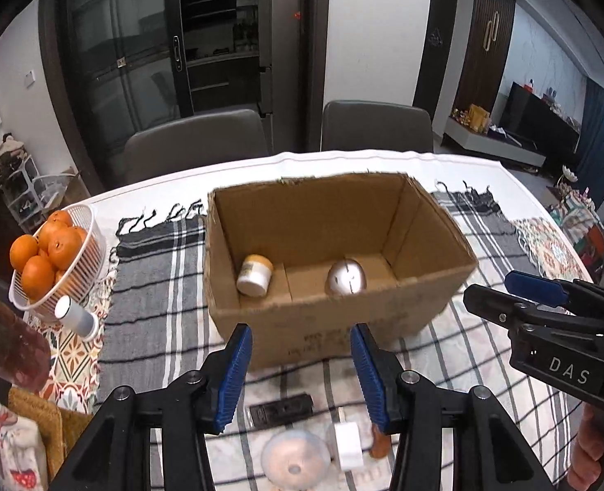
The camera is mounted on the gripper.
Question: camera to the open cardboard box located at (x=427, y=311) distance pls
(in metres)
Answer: Maybe 0.232m.

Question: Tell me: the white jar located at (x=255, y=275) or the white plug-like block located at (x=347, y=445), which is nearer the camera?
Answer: Should be the white plug-like block.

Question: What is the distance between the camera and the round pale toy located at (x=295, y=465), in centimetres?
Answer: 17.4cm.

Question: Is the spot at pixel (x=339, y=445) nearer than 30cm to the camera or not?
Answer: yes

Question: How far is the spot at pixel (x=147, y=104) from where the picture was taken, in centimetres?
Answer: Depth: 109.6cm.

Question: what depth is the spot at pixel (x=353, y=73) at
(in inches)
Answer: Approximately 45.2in.

